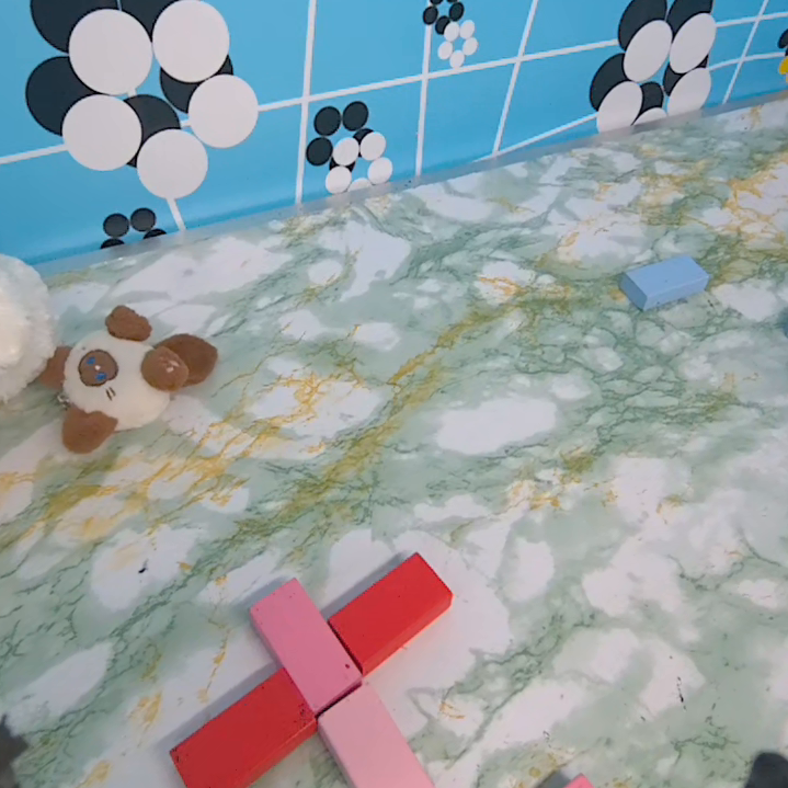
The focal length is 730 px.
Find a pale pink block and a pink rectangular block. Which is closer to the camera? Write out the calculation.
Pale pink block: pixel (379, 763), depth ≈ 34.0 cm
Pink rectangular block: pixel (292, 626), depth ≈ 37.8 cm
Depths: 34.0 < 37.8
Answer: pale pink block
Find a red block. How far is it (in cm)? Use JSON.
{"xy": [233, 750], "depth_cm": 33.8}
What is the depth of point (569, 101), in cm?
72.9
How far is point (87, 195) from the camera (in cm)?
57.7
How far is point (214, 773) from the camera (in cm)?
33.3
